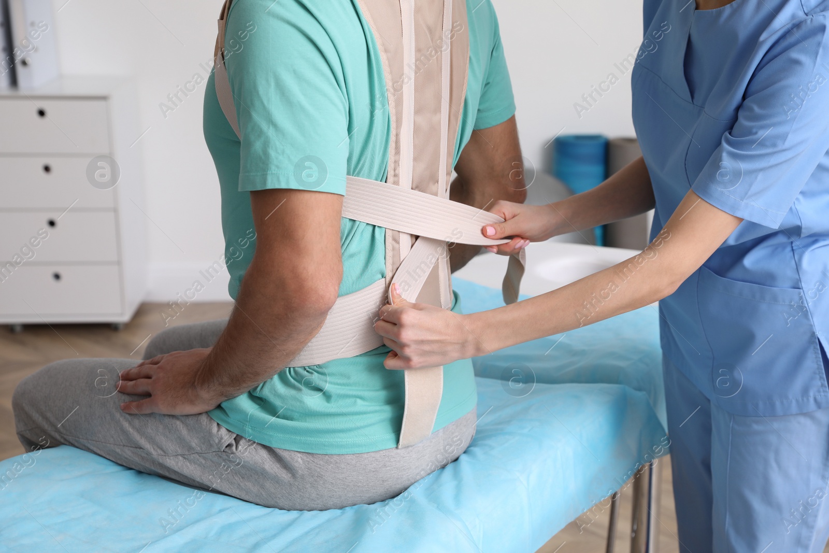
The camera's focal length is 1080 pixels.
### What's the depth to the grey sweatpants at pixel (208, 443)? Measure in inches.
48.7 inches

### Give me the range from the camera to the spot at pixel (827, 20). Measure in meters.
1.107 meters

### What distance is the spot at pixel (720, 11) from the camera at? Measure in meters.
1.208 meters

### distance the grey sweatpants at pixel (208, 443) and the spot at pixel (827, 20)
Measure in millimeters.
814 millimeters

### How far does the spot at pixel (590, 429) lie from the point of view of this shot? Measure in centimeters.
136.8 centimeters

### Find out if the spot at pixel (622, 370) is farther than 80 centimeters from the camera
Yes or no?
yes

